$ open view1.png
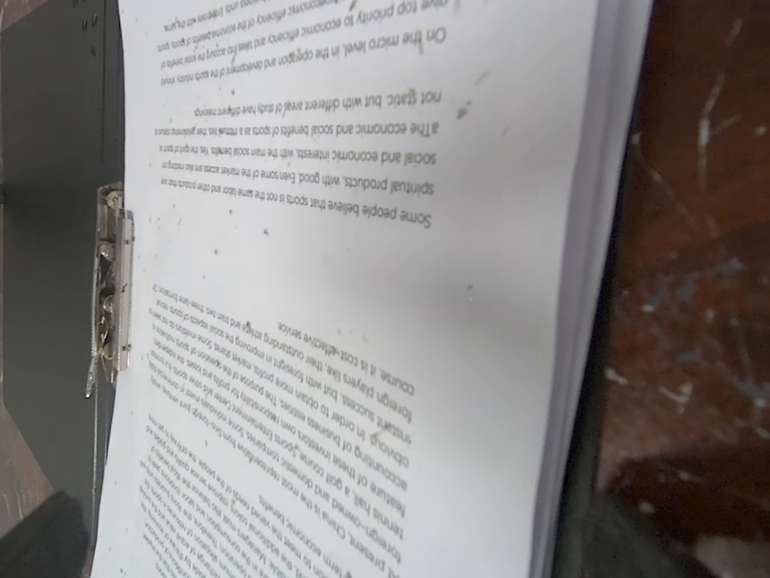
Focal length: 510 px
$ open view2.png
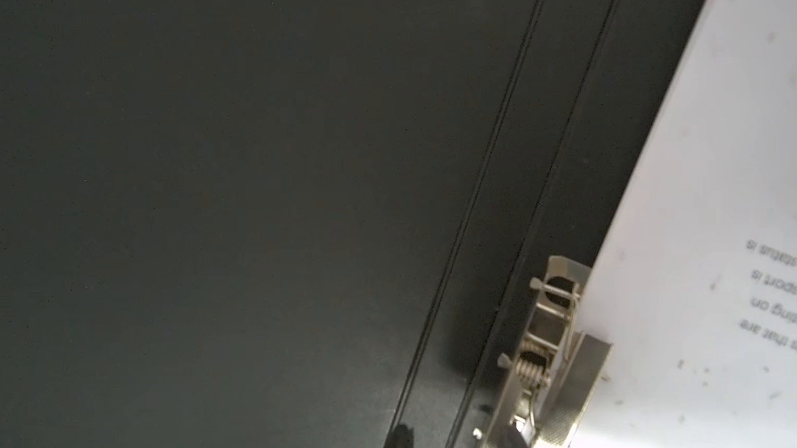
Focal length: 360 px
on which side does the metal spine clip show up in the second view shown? right
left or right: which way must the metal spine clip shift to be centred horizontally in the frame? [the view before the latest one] right
